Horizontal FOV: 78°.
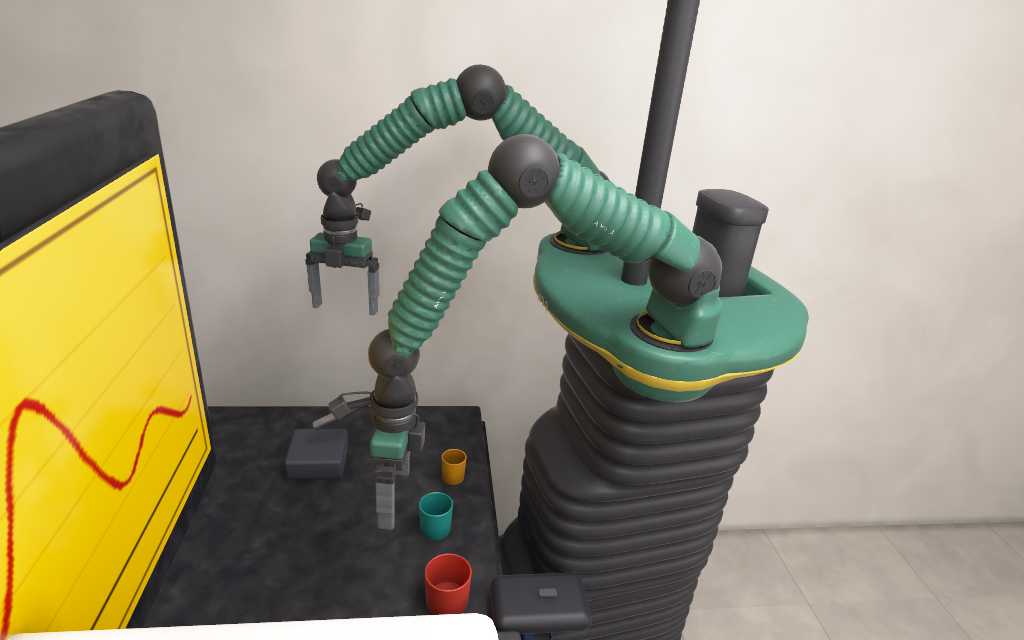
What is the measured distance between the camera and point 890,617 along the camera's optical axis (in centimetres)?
219.1

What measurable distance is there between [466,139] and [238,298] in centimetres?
80.0

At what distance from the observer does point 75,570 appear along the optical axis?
1.890 ft

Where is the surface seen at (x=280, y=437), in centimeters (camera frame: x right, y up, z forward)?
(-54.4, -27.6, 148.3)

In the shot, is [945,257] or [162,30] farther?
[945,257]

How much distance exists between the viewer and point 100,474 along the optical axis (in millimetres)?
618

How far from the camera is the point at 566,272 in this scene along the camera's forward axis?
1.203 metres

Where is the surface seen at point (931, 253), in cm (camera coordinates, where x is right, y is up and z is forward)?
(133.5, 21.2, 201.0)

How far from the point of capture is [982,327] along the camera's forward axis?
7.122ft

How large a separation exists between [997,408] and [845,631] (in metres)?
1.021

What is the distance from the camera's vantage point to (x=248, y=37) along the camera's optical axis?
4.973 ft

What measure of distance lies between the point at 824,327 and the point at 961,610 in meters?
1.159

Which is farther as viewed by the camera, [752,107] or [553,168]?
[752,107]

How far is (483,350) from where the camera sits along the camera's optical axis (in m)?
1.993

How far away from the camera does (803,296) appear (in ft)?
6.666

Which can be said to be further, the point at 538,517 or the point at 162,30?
the point at 162,30

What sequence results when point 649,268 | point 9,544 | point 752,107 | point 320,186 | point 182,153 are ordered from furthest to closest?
point 752,107, point 182,153, point 320,186, point 649,268, point 9,544

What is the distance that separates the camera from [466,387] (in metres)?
2.051

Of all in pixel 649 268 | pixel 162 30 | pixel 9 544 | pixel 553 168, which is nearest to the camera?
pixel 9 544

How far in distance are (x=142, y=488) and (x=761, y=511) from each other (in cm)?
231.5

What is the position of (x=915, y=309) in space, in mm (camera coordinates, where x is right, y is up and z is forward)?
(1344, 35, 2104)

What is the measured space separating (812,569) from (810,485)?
0.305 metres

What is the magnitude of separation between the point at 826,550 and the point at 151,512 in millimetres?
2460
